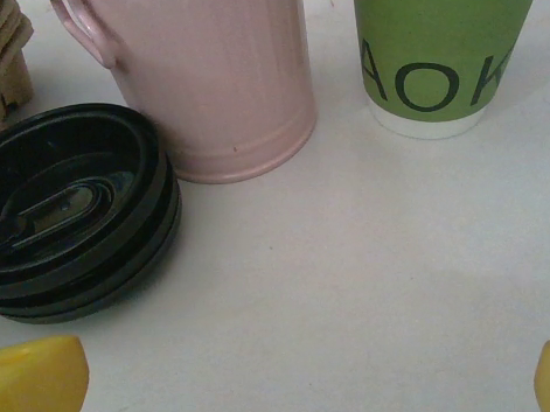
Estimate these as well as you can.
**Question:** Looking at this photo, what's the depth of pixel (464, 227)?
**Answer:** Roughly 0.186 metres.

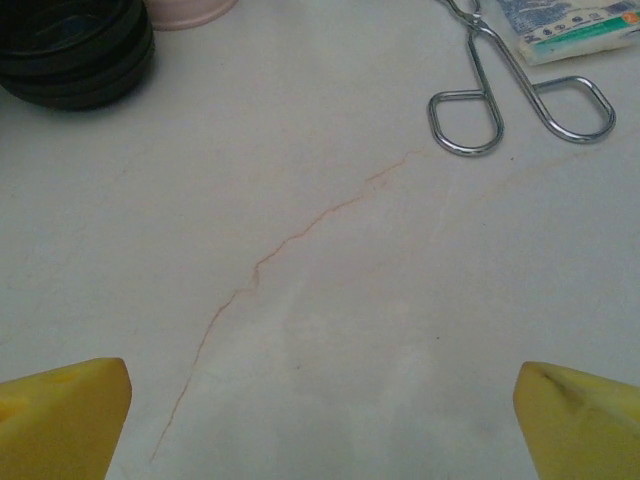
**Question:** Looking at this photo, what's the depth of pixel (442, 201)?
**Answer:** Roughly 0.201 metres.

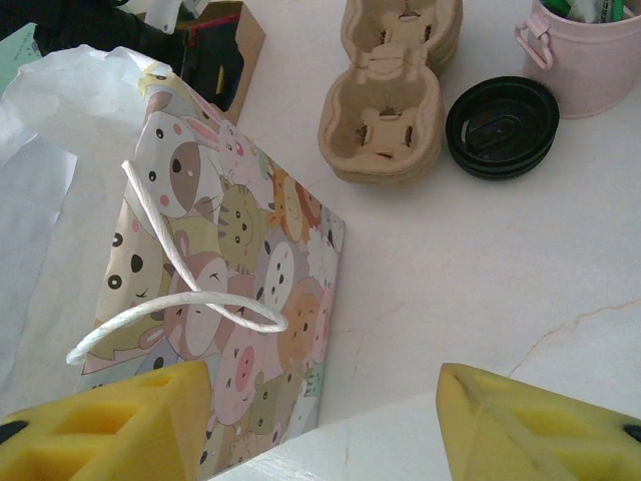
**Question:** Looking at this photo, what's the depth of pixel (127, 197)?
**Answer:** Roughly 0.160 metres.

